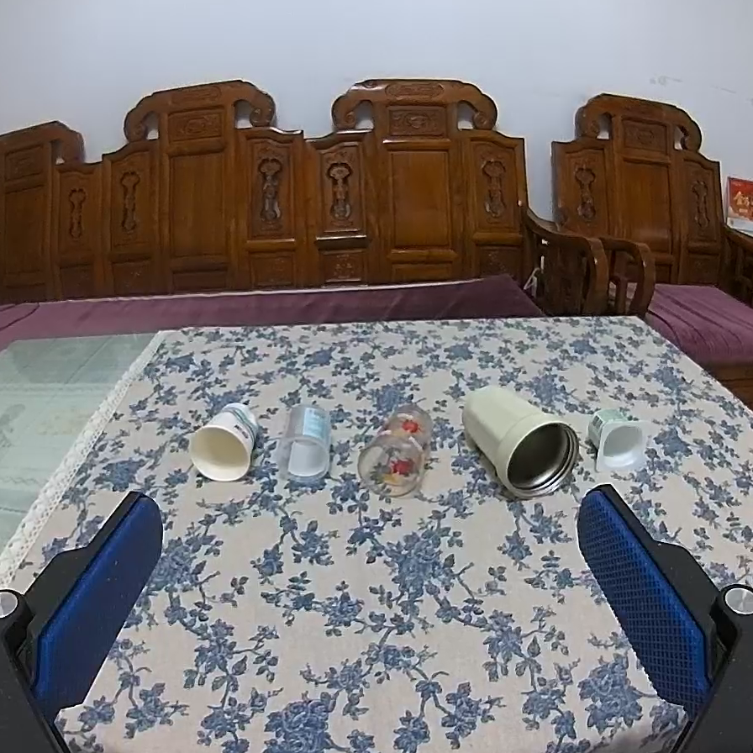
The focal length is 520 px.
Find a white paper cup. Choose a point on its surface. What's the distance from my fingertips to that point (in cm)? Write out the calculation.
Where the fingertips would meet: pixel (370, 482), depth ≈ 13.1 cm
White paper cup: pixel (219, 450), depth ≈ 55.0 cm
Ahead = object depth − fingertip depth = 55.0 − 13.1 = 41.9 cm
Right of the fingertips ≈ -16.8 cm
Down from the fingertips ≈ 7.8 cm
Total distance = √(ahead² + right² + down²) = √(41.9² + (-16.8)² + 7.8²) = 45.8 cm
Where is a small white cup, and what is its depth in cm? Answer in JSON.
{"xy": [621, 438], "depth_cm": 56.2}
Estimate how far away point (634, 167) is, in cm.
154.8
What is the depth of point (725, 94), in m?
1.460
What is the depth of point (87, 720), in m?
0.269
